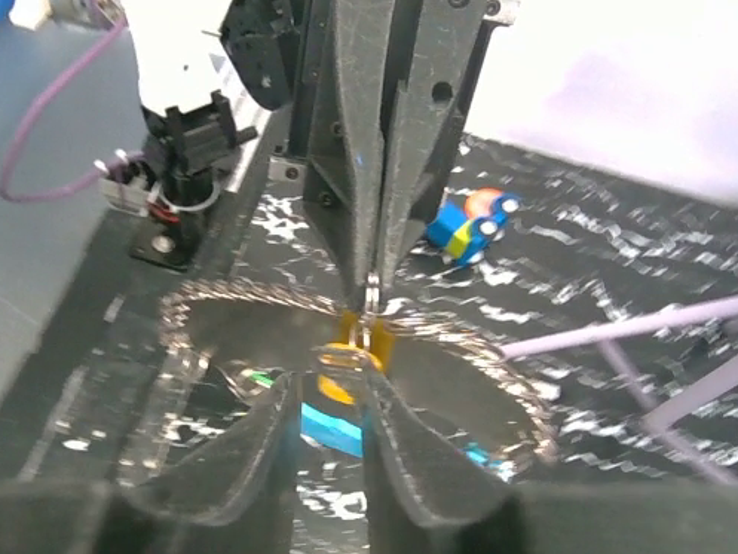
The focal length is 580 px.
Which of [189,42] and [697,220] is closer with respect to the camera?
[189,42]

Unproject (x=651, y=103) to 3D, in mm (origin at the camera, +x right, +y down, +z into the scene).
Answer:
(375, -231, 808)

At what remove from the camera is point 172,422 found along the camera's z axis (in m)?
0.519

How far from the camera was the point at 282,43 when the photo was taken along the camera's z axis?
337 mm

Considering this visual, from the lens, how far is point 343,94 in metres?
0.205

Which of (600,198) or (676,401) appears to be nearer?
(676,401)

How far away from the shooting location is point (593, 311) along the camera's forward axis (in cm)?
69.2

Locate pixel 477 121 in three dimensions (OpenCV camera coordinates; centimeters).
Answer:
(15.2, -21.9, 84.5)

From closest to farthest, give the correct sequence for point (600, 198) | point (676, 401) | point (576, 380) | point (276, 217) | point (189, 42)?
point (189, 42), point (676, 401), point (576, 380), point (276, 217), point (600, 198)

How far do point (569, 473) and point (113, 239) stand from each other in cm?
52.9

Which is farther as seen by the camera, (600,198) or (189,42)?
(600,198)

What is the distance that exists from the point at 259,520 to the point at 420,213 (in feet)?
0.628

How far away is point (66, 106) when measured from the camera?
0.719m

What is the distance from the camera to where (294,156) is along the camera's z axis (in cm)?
25.6

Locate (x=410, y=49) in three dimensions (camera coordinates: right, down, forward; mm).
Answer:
(14, -80, 212)

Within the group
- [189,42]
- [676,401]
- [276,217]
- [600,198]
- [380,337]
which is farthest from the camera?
[600,198]

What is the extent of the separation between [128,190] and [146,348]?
19.9cm

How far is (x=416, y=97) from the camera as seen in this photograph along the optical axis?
0.684ft

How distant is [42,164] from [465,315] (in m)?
0.516

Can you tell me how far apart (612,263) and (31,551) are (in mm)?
783

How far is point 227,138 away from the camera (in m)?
0.581

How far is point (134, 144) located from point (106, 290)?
0.213 metres

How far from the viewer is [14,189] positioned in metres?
0.631
